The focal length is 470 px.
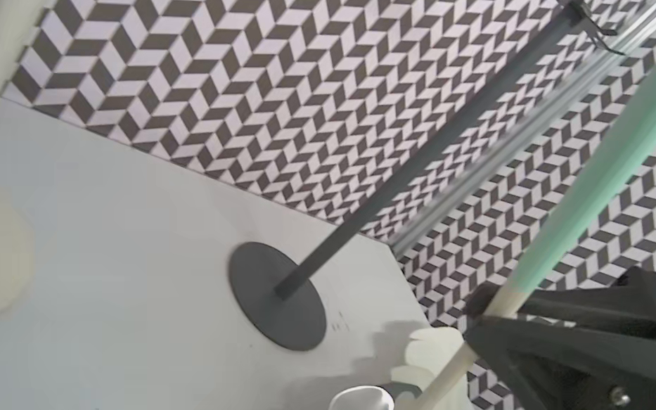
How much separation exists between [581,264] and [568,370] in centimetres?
65.0

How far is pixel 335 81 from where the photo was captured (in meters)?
0.617

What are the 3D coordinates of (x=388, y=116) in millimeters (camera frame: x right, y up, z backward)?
(94, 123, -705)

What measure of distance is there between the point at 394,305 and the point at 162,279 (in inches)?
17.75

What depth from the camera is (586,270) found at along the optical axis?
30.07 inches

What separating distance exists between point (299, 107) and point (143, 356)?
0.354 meters

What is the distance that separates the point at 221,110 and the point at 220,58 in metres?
0.067

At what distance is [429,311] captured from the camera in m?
0.905

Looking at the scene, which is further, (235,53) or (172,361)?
(235,53)

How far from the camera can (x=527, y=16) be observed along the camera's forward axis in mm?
668

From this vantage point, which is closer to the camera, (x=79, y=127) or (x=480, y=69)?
(x=79, y=127)

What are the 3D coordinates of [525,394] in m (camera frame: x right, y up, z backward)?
(0.088, -0.079, -0.207)

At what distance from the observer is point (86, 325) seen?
0.367 metres

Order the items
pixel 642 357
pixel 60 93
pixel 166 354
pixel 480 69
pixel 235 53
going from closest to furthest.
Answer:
pixel 642 357 → pixel 166 354 → pixel 60 93 → pixel 235 53 → pixel 480 69

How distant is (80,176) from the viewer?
1.526 ft

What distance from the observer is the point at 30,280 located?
1.170 ft

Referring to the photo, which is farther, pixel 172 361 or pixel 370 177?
pixel 370 177

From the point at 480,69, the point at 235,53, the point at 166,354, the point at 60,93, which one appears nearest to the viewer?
the point at 166,354

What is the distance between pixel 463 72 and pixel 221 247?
43.0 cm

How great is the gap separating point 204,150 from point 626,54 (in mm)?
698

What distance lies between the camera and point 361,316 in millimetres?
698

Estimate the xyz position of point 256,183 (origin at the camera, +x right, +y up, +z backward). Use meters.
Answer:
(-0.101, 0.028, -0.690)

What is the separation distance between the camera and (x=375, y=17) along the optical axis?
1.865 feet
